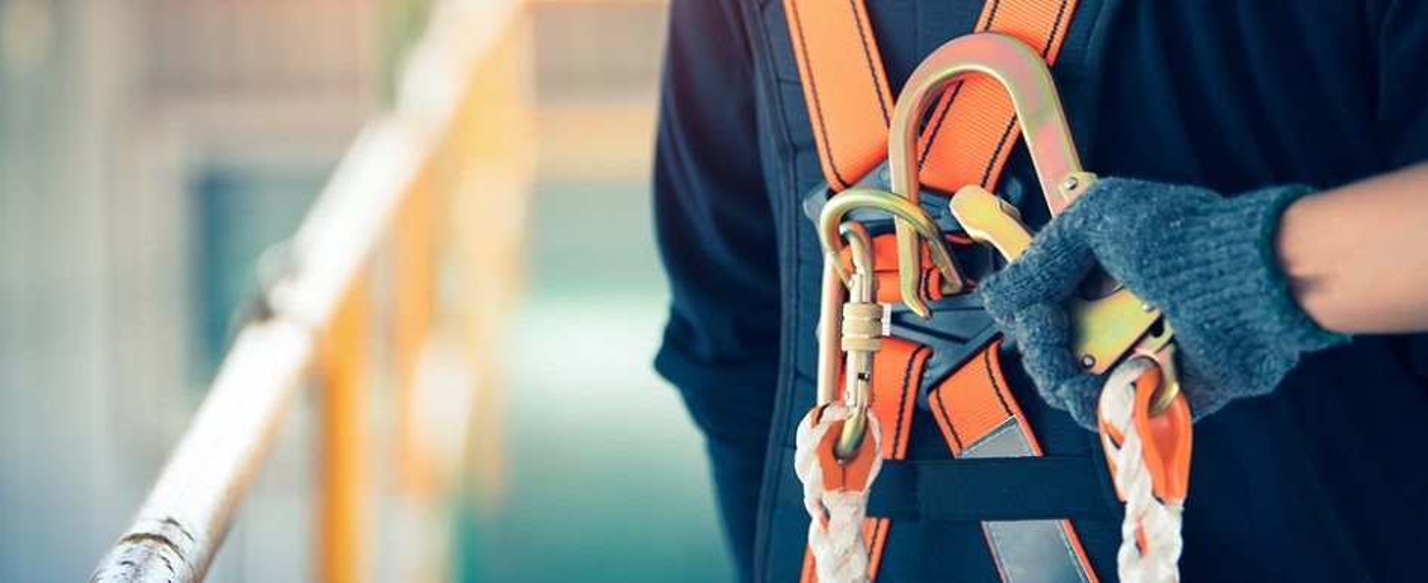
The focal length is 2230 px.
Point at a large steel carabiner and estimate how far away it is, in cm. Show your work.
Pixel: (1058, 188)
Endpoints: (934, 52), (1164, 408)
Apparent size = √((1164 − 934)² + (408 − 52)²) = 424 px
Physical size ≈ 20.7 cm
Depth = focal length × physical size ÷ apparent size = 2230 × 20.7 ÷ 424 = 108.9 cm
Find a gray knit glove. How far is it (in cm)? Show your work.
Pixel: (1168, 275)
Endpoints: (984, 284), (1344, 336)
Apparent size = √((1344 − 984)² + (336 − 284)²) = 364 px
Physical size ≈ 16.4 cm
Depth = focal length × physical size ÷ apparent size = 2230 × 16.4 ÷ 364 = 100.5 cm
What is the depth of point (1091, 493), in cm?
113.0
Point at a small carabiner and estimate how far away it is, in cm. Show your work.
Pixel: (848, 334)
Endpoints: (845, 458), (854, 222)
Apparent size = √((854 − 845)² + (458 − 222)²) = 236 px
Physical size ≈ 11.9 cm
Depth = focal length × physical size ÷ apparent size = 2230 × 11.9 ÷ 236 = 112.4 cm
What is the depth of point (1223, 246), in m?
0.982
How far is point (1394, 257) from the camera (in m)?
0.949
